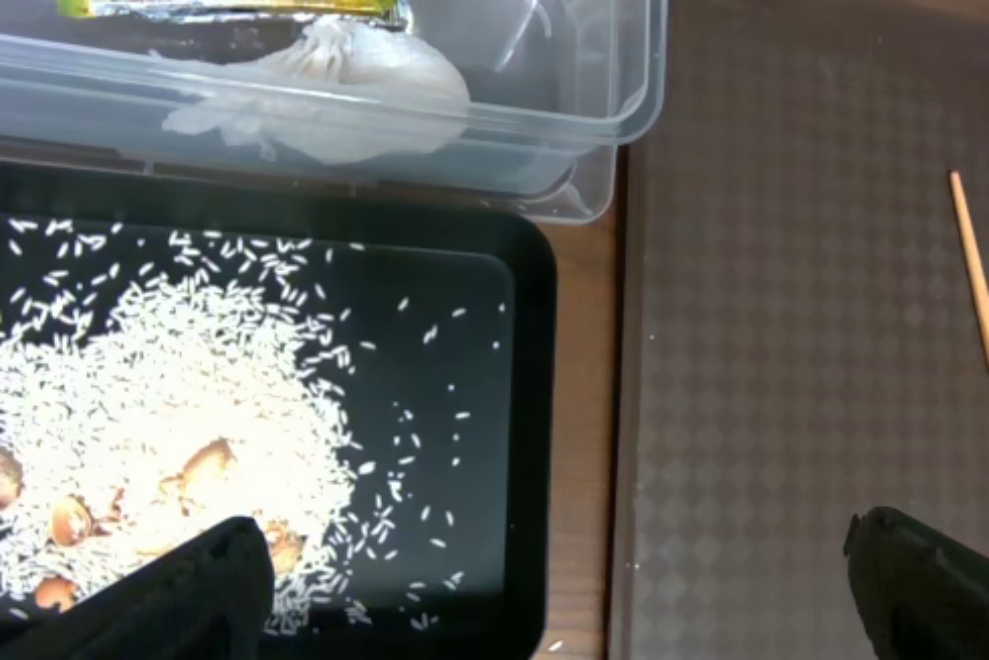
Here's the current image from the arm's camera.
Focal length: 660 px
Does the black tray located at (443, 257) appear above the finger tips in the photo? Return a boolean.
True.
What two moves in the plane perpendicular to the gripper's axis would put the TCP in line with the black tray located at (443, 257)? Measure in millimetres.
51 mm to the left / 37 mm down.
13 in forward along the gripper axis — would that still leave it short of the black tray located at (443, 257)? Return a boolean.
False
